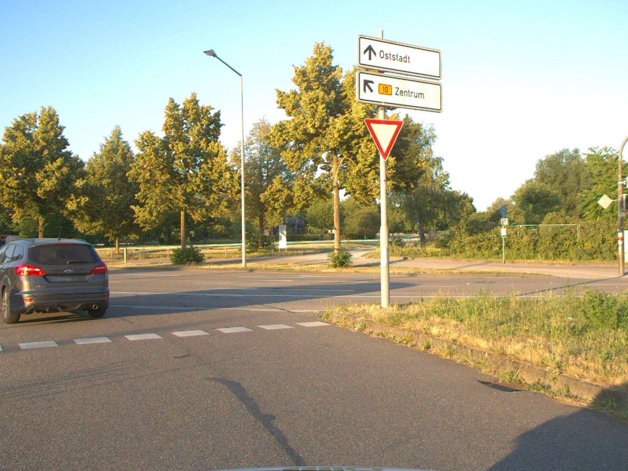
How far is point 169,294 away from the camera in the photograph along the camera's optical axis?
17757mm

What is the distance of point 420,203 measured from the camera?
191 ft

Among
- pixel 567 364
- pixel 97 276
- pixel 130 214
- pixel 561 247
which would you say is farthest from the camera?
pixel 130 214

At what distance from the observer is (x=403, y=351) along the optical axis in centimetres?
845

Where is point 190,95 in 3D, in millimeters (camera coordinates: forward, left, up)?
(35270, 6880, 7446)

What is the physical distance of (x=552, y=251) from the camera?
113ft

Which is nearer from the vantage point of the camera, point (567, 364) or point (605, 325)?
point (567, 364)

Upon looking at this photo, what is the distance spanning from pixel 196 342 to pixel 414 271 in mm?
19387

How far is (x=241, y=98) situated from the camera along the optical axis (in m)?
32.5

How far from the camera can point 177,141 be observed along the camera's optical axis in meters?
35.1

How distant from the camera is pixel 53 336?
32.2 feet

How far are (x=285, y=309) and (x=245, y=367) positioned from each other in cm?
564

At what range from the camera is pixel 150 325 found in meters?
11.0

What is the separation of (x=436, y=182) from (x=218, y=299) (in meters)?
44.6

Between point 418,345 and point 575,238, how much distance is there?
28.5m

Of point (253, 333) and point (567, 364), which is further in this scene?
point (253, 333)

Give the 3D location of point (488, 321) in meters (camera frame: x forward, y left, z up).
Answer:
(8.80, -2.40, -1.12)

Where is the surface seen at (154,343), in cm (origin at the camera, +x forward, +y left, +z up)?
(916, 232, -150)

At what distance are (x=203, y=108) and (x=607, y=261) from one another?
2219 cm

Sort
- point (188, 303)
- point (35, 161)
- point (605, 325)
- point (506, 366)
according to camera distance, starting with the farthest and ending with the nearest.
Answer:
1. point (35, 161)
2. point (188, 303)
3. point (605, 325)
4. point (506, 366)

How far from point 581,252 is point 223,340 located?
2861 cm

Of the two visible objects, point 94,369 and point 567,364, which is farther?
point 94,369

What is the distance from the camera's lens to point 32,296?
10475 millimetres
